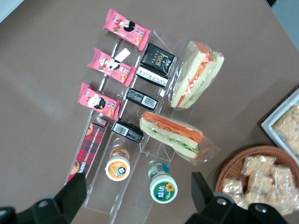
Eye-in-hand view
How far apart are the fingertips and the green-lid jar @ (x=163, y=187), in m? 0.225 m
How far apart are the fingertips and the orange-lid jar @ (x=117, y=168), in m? 0.269 m
